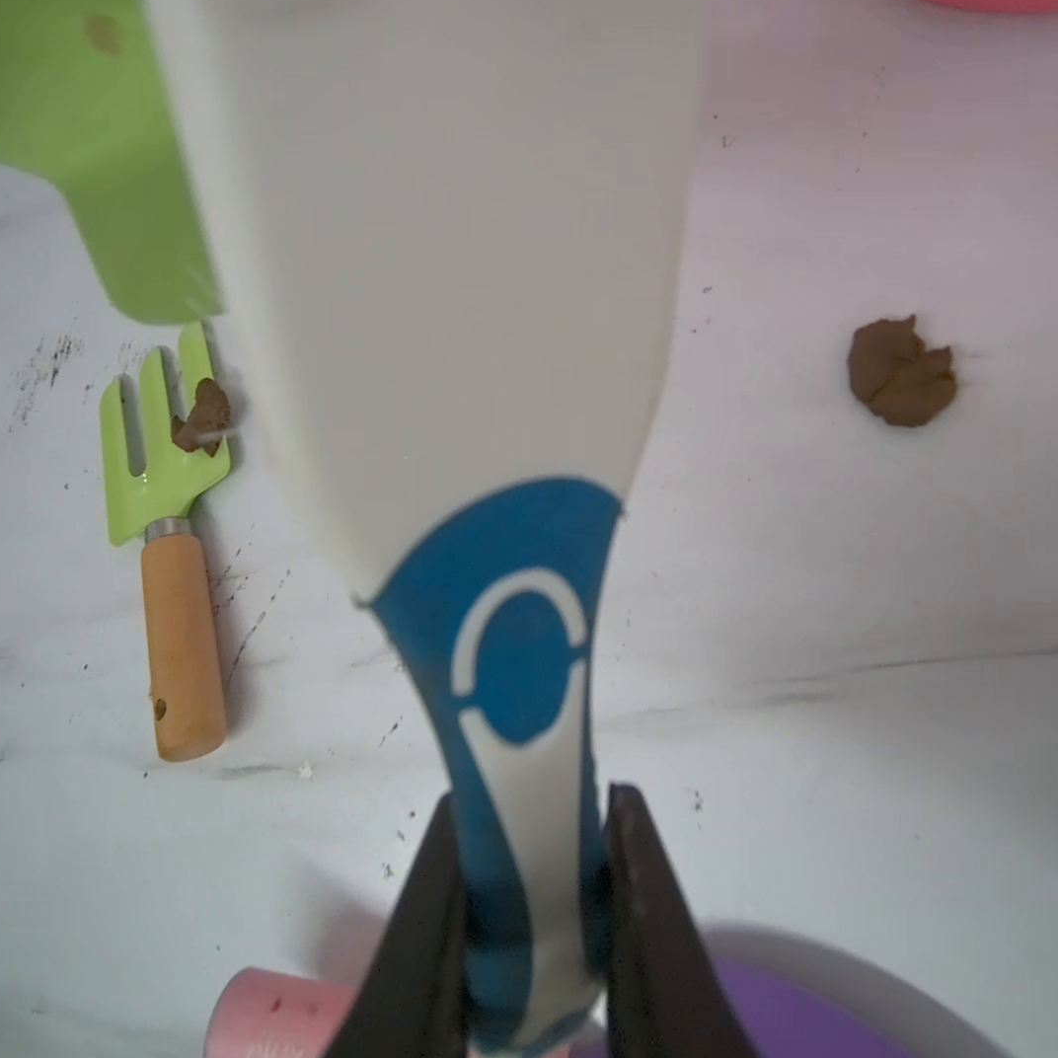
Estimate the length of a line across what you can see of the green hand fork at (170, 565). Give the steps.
True size ≈ 17.8 cm
Edges: (161, 350), (179, 760)
Size in pixels = √((179 - 161)² + (760 - 350)²) = 410 px
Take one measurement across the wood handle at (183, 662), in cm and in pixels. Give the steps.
True size ≈ 7.9 cm
Edges: (169, 536), (194, 757)
Size in pixels = √((194 - 169)² + (757 - 536)²) = 222 px
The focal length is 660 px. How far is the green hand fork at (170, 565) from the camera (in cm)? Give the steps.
Distance from the camera = focal length · true size / size in pixels = 660 · 17.8 / 410 = 28.7 cm
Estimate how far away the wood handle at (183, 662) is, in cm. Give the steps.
Distance from the camera = focal length · true size / size in pixels = 660 · 7.9 / 222 = 23.5 cm
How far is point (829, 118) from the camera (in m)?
0.22
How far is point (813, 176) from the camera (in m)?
0.21
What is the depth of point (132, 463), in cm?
30.3
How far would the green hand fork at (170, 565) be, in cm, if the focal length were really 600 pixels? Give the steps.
Distance from the camera = focal length · true size / size in pixels = 600 · 17.8 / 410 = 26.0 cm
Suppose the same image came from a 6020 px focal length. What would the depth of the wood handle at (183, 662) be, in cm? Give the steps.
Distance from the camera = focal length · true size / size in pixels = 6020 · 7.9 / 222 = 214.2 cm
